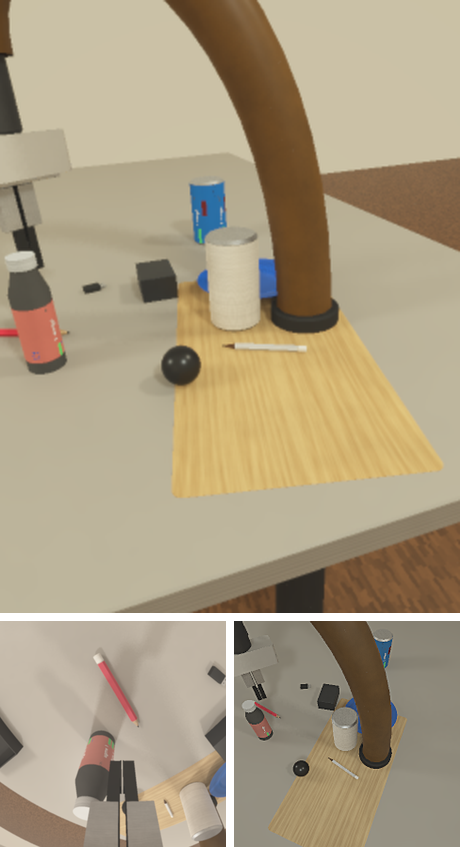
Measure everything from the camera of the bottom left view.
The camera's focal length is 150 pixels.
The straight-line distance between the can at (200, 811) and the pencil at (116, 688) is 26.5cm.
Between the bottle at (93, 772) and the plug at (217, 675), the distance is 21.6cm.
Between point (6, 715) and the bottle at (93, 772), the one that comes first in depth is the bottle at (93, 772).
